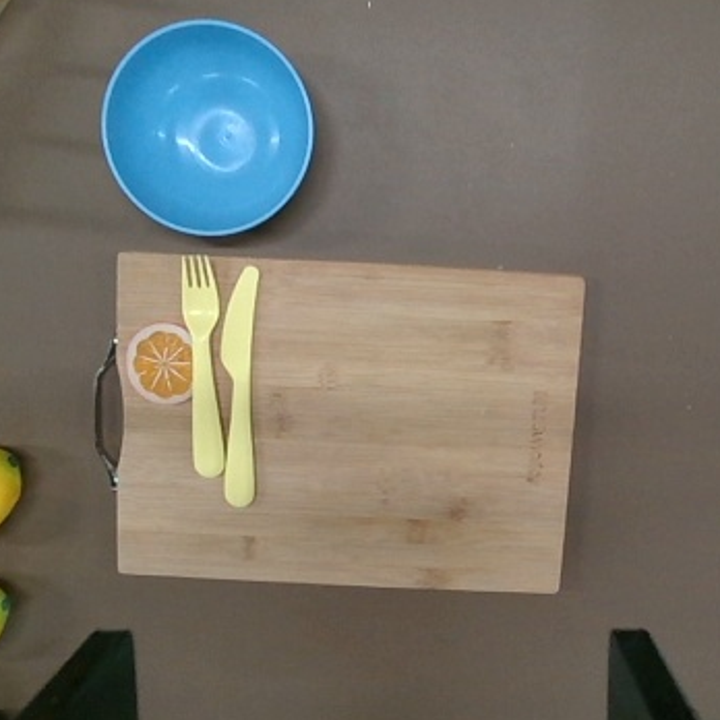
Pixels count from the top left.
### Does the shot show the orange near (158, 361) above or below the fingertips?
Above.

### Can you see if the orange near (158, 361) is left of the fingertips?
Yes.

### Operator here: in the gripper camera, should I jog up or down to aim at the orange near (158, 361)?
Up.

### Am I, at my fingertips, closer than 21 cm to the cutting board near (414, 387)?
No.

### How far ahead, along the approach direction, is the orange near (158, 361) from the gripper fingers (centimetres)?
~40.8 cm.

